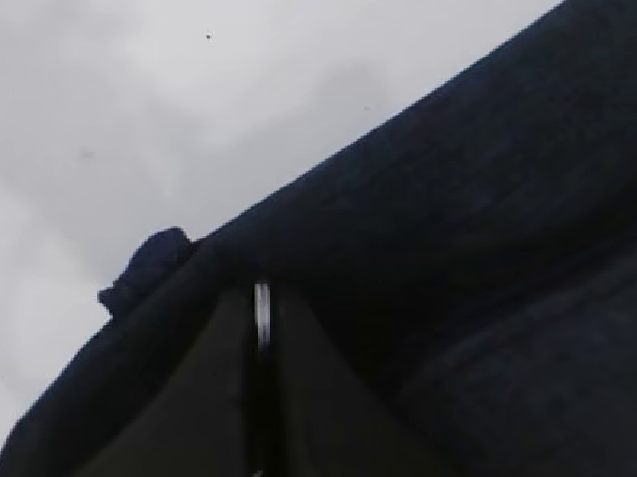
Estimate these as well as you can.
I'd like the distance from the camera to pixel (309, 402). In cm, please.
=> 8.5cm
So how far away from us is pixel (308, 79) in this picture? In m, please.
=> 0.388m
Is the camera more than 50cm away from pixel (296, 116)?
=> No
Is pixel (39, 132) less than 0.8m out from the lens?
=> Yes
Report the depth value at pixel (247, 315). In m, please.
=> 0.106m
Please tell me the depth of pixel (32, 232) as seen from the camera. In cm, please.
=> 36.0cm
